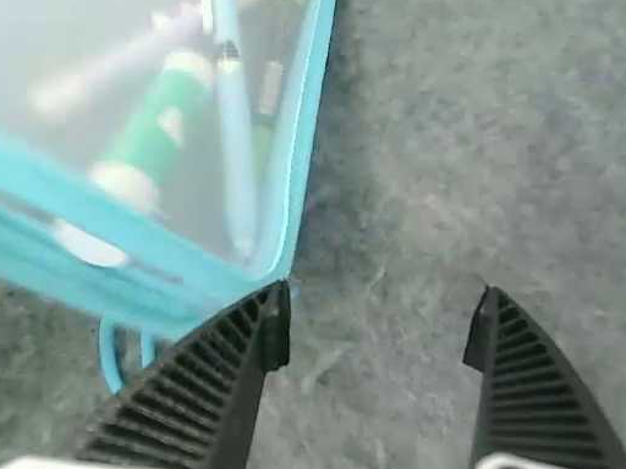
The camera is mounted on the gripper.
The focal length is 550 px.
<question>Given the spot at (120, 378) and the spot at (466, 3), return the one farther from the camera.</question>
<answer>The spot at (466, 3)</answer>
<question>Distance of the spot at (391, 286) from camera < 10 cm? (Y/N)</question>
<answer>N</answer>
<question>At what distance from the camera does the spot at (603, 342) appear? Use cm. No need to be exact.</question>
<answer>Approximately 27 cm</answer>
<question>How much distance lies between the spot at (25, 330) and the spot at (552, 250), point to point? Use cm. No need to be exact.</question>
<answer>Approximately 25 cm</answer>
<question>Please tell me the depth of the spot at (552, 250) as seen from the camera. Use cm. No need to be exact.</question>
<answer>Approximately 27 cm</answer>
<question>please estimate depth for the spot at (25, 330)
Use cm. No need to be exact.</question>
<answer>Approximately 25 cm</answer>
